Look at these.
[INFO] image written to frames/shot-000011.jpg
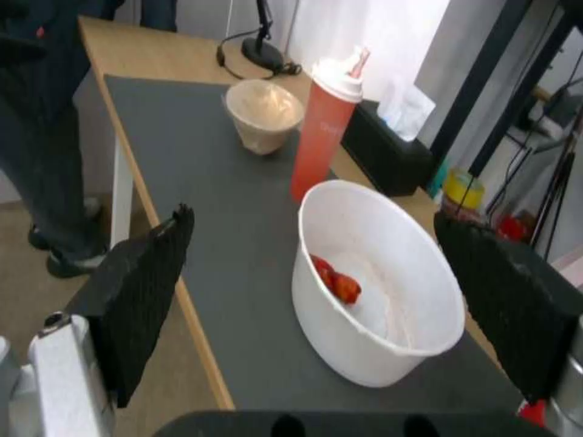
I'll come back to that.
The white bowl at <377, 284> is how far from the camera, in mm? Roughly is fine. That's 486 mm.
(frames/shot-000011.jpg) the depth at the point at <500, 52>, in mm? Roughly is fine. That's 758 mm.
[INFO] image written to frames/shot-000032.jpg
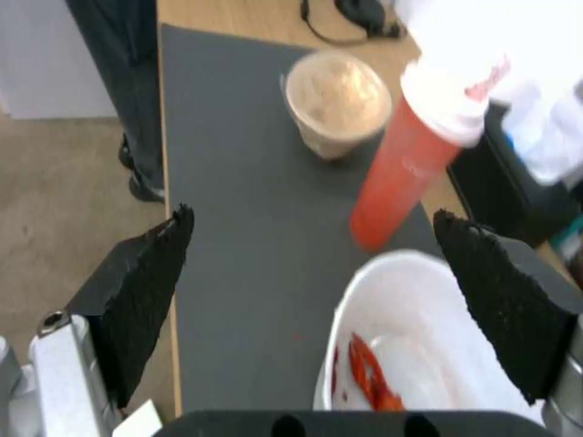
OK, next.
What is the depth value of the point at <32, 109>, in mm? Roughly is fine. Around 1214 mm.
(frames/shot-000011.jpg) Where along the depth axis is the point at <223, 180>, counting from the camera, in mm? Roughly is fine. I'd say 529 mm.
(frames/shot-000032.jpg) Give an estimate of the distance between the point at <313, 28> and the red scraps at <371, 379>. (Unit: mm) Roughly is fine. Straight line: 598 mm.
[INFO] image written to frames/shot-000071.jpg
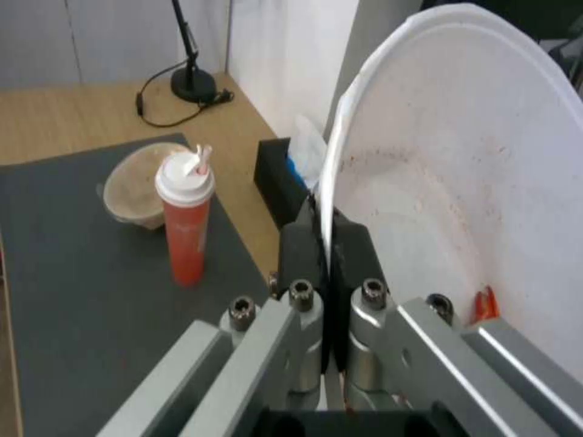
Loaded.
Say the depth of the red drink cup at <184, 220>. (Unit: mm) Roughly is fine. It's about 472 mm away.
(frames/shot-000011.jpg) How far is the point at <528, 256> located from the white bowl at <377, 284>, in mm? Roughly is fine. ~412 mm
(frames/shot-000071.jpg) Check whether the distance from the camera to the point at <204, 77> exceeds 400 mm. Yes
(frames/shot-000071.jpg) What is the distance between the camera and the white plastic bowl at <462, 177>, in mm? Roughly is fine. I'd say 208 mm.
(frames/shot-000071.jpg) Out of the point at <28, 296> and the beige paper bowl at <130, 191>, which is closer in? The point at <28, 296> is in front.
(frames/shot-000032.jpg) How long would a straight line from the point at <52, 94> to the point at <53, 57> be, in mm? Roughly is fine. That's roughly 132 mm.
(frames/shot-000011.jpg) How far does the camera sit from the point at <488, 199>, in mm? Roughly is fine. It's roughly 1702 mm from the lens.
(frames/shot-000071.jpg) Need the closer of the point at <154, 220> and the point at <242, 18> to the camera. The point at <154, 220>, I think.
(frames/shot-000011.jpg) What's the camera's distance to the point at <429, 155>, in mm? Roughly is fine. Depth: 714 mm.
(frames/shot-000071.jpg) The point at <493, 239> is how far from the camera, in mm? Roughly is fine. Roughly 209 mm.
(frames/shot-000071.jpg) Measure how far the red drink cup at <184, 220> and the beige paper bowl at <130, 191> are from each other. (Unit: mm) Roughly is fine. 235 mm
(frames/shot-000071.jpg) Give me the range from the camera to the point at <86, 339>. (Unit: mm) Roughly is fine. Approximately 481 mm.
